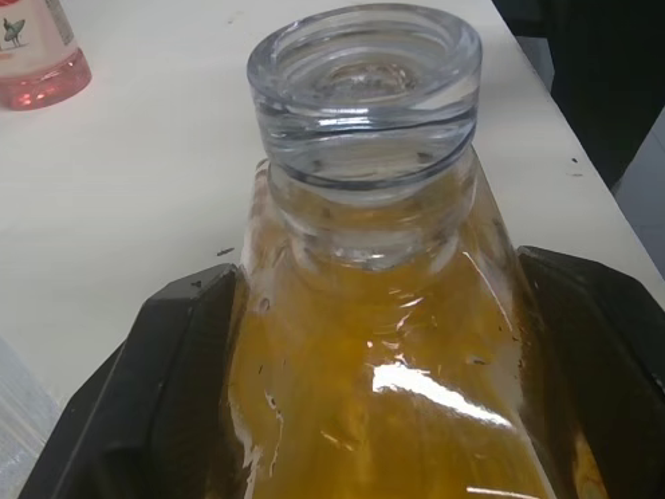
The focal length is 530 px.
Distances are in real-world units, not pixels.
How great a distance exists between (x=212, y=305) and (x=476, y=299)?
4.2cm

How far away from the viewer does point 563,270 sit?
0.081 m

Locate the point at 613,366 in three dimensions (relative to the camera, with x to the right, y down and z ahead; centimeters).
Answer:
(3.5, 1.4, 6.6)

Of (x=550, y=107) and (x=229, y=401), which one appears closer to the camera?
(x=229, y=401)

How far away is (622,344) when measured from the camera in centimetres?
6.5

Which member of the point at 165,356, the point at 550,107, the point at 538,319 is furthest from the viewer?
the point at 550,107

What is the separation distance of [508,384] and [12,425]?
12.7 cm

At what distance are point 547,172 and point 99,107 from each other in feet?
0.883

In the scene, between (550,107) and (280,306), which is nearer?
(280,306)

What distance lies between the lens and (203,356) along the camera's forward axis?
7.3 cm

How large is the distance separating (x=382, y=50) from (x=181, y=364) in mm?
62

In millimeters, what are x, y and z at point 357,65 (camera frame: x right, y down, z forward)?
(4, -31, 88)

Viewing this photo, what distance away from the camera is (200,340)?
7.2 cm

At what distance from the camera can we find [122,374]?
0.063 metres

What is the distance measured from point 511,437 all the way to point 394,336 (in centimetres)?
2.1

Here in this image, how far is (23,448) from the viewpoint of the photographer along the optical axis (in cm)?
14.2

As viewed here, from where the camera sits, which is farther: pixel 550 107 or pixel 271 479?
pixel 550 107

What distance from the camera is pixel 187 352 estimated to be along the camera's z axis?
67 millimetres

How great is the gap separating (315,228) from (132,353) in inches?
1.31

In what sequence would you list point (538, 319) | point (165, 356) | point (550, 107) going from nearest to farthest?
point (165, 356), point (538, 319), point (550, 107)

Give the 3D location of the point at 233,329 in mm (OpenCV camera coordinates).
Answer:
(-16, 13, 88)

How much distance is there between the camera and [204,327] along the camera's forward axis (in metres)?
0.075

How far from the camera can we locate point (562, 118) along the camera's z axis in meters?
0.273
